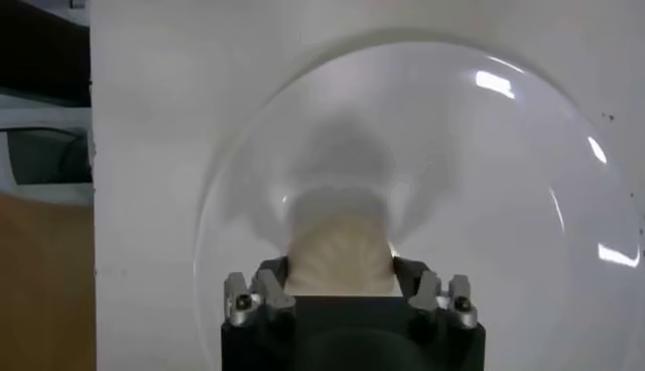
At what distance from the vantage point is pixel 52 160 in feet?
2.408

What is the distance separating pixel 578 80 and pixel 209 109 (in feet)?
0.942

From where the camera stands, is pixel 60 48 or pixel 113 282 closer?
pixel 113 282

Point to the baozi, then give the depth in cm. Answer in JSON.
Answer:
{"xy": [338, 247], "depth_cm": 22.2}

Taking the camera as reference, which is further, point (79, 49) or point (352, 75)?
point (79, 49)

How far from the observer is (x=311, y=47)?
0.246 m

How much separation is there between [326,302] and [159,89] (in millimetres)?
195

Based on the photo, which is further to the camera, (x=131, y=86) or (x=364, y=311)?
(x=131, y=86)

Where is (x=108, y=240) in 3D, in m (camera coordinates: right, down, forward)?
(-0.159, 0.039, 0.239)

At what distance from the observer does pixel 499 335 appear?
0.252 m

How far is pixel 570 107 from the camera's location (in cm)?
24.0

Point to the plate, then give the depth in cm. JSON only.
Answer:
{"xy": [484, 181], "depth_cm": 24.9}

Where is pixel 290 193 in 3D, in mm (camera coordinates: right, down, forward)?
(-26, 4, 238)

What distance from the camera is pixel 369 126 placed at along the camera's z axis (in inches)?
9.43

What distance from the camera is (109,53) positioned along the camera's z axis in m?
0.240

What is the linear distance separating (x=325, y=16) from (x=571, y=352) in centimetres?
31.5

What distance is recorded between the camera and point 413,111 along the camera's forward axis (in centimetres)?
24.1

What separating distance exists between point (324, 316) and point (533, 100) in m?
0.217

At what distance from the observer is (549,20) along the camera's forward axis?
0.837 feet
